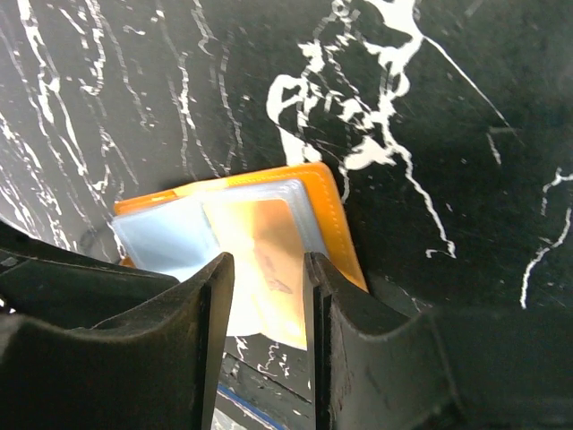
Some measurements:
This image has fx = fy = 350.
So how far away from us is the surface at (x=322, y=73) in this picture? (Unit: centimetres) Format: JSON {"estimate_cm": 11.9}
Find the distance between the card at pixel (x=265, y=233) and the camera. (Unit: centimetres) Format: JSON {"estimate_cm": 16.1}
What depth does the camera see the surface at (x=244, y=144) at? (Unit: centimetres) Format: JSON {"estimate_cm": 15.6}
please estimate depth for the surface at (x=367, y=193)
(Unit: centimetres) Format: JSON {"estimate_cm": 13.3}
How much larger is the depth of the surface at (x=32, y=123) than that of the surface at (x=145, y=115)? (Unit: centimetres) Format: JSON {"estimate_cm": 9.4}
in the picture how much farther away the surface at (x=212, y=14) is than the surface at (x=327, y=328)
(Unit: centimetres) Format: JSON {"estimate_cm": 4.9}
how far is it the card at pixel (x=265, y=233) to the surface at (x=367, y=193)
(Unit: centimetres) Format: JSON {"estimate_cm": 5.2}
